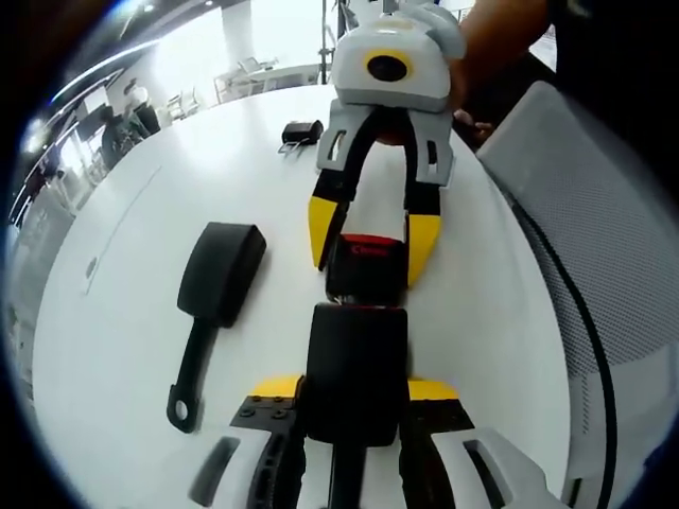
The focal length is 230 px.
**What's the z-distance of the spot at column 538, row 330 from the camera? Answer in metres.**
0.133 meters.

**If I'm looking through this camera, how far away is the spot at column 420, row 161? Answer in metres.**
0.135 meters.

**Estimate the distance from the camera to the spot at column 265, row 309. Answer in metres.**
0.146 meters.

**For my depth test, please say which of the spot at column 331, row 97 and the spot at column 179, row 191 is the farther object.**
The spot at column 331, row 97.

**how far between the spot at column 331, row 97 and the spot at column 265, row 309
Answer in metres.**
0.512 meters.

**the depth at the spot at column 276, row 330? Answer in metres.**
0.139 meters.

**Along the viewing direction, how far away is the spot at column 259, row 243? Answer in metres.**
0.158 meters.

